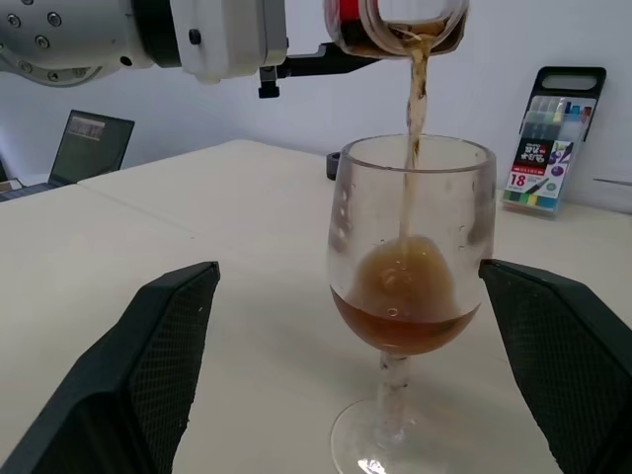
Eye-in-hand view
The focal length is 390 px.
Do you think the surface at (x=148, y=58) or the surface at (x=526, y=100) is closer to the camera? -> Between the surface at (x=526, y=100) and the surface at (x=148, y=58), the nearer to the camera turns out to be the surface at (x=148, y=58).
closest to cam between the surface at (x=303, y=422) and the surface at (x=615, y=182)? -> Of the surface at (x=303, y=422) and the surface at (x=615, y=182), the lower depth value goes to the surface at (x=303, y=422).
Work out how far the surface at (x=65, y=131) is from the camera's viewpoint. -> The image puts the surface at (x=65, y=131) at a depth of 112.0 cm.
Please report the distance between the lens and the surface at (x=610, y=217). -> In camera coordinates, the surface at (x=610, y=217) has a depth of 52.5 cm.
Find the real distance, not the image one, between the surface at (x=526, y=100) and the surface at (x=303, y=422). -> Going straight from the surface at (x=526, y=100) to the surface at (x=303, y=422) covers 57.1 cm.
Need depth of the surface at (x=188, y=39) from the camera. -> The range from the camera to the surface at (x=188, y=39) is 16.7 cm.
